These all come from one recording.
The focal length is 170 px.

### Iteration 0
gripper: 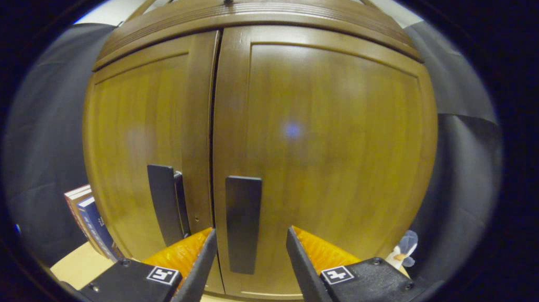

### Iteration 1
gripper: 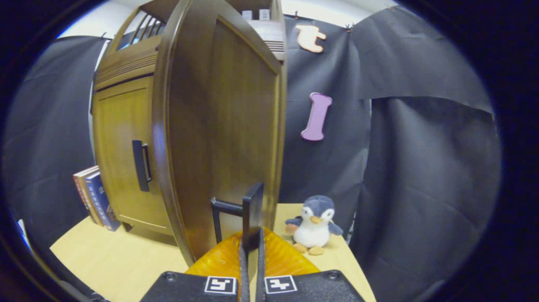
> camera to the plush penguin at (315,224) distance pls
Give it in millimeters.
454 millimetres from the camera.
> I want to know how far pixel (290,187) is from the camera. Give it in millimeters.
I'd estimate 953 millimetres.
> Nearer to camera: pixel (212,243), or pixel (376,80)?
The closer one is pixel (212,243).
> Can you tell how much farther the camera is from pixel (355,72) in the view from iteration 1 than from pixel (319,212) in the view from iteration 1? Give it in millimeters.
I'd say 416 millimetres.
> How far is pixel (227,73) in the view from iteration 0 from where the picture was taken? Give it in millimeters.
About 146 millimetres from the camera.
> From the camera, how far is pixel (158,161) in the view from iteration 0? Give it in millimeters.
Maybe 163 millimetres.
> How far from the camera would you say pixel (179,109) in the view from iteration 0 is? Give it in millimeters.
The camera is 154 millimetres from pixel (179,109) in the view from iteration 0.
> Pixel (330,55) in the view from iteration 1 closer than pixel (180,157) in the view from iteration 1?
No.
